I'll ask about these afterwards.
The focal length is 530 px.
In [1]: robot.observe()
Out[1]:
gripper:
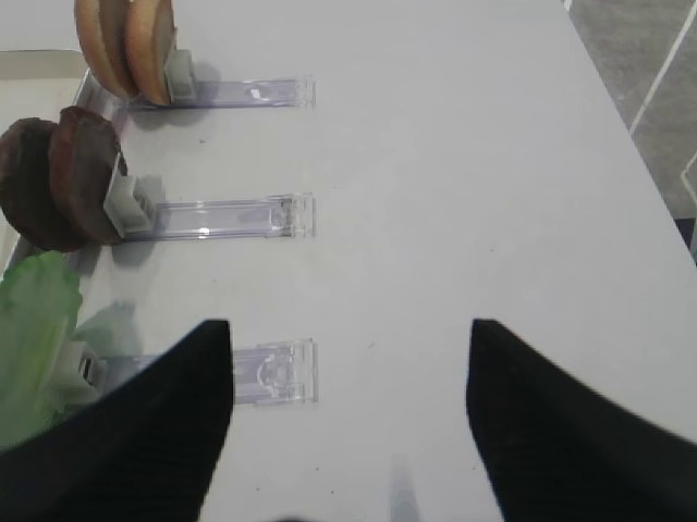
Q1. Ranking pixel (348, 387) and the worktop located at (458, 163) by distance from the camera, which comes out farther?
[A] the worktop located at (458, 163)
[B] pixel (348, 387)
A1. [A] the worktop located at (458, 163)

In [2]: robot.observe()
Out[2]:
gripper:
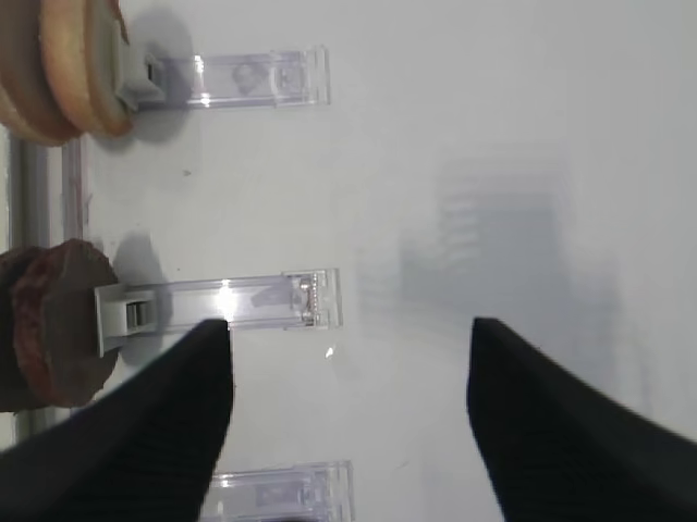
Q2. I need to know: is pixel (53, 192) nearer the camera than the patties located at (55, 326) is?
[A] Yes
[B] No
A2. [B] No

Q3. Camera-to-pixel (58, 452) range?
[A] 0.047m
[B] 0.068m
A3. [B] 0.068m

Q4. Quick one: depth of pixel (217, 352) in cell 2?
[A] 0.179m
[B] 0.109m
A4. [B] 0.109m

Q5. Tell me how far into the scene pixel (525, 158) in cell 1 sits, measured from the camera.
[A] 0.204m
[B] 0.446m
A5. [B] 0.446m

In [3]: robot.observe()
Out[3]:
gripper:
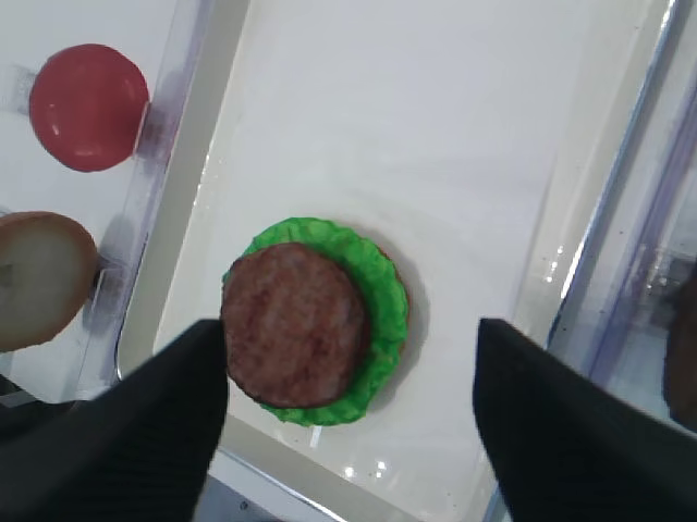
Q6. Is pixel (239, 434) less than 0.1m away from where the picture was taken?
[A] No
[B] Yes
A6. [A] No

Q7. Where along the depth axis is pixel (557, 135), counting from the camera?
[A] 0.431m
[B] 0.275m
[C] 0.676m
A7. [B] 0.275m

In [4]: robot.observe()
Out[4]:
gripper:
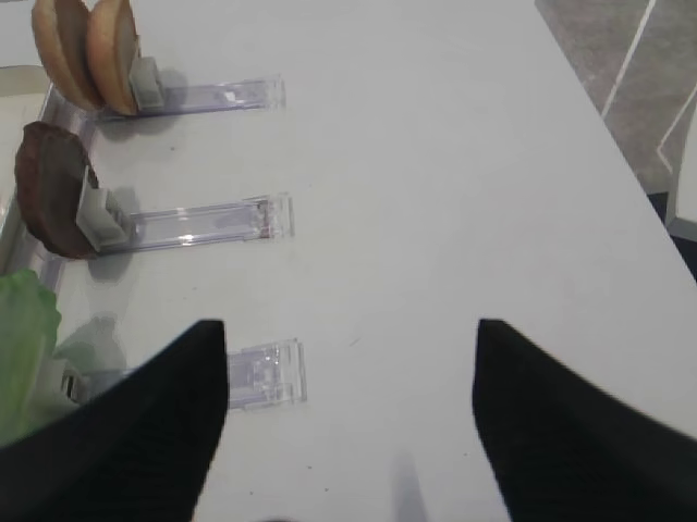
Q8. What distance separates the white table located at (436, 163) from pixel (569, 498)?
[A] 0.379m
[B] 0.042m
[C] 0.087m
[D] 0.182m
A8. [A] 0.379m

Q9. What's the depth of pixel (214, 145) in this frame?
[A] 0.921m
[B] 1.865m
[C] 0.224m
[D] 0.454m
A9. [D] 0.454m

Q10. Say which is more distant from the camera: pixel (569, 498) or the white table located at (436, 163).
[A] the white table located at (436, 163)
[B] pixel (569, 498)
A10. [A] the white table located at (436, 163)

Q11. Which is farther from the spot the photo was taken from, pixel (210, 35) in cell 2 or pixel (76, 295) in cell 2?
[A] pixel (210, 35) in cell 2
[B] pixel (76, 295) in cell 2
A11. [A] pixel (210, 35) in cell 2

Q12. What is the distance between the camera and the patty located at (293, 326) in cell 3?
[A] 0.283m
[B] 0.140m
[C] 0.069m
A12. [A] 0.283m

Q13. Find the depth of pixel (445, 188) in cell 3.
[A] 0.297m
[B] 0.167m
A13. [A] 0.297m

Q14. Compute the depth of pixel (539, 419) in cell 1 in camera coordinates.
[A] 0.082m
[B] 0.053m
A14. [A] 0.082m

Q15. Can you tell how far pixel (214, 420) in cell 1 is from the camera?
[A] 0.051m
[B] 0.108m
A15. [B] 0.108m

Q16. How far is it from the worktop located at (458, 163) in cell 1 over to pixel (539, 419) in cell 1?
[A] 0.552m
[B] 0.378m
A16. [B] 0.378m

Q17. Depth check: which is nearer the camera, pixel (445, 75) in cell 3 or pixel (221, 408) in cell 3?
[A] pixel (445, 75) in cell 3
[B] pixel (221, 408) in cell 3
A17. [B] pixel (221, 408) in cell 3

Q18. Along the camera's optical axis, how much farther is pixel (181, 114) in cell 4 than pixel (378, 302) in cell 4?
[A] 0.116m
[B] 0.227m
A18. [A] 0.116m

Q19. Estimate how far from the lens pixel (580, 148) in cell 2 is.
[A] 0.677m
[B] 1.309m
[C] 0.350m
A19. [C] 0.350m

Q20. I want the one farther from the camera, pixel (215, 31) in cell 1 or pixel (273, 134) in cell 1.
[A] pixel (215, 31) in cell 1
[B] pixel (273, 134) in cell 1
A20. [A] pixel (215, 31) in cell 1

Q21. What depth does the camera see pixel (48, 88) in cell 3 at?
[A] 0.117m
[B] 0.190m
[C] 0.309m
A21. [C] 0.309m

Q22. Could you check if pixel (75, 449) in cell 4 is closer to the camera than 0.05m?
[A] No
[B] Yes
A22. [A] No

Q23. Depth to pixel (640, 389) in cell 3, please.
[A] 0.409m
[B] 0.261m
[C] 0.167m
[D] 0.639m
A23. [B] 0.261m

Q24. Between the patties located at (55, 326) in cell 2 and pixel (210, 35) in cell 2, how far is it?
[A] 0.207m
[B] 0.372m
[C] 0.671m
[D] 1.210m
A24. [A] 0.207m

